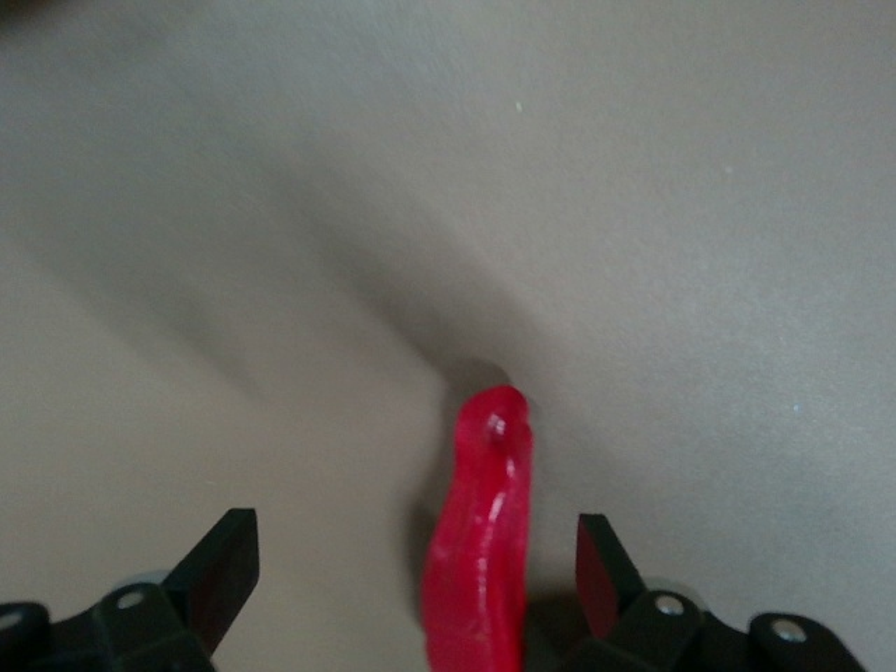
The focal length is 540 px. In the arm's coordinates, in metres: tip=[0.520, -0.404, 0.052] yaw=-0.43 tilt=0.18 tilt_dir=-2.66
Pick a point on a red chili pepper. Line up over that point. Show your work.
Red chili pepper: at (473, 573)
Where the gripper would land: (441, 466)
Offset right in the image ~ 0.016 m
Offset up in the image ~ -0.022 m
Image right, in the arm's axes = (cos(yaw), sin(yaw)) = (cos(-0.43), sin(-0.43)) = (0.909, -0.417)
Image up, in the arm's axes = (-sin(yaw), cos(yaw)) = (0.417, 0.909)
Move = offset right * image right + offset up * image up = 0.016 * (0.909, -0.417) + (-0.022) * (0.417, 0.909) = (0.005, -0.027) m
Goal = tip + move = (0.520, -0.404) + (0.005, -0.027) = (0.525, -0.431) m
Length of the move = sqrt(0.005**2 + (-0.027)**2) = 0.027 m
Already lined up (within 0.02 m)? 0.027 >= 0.02, so no
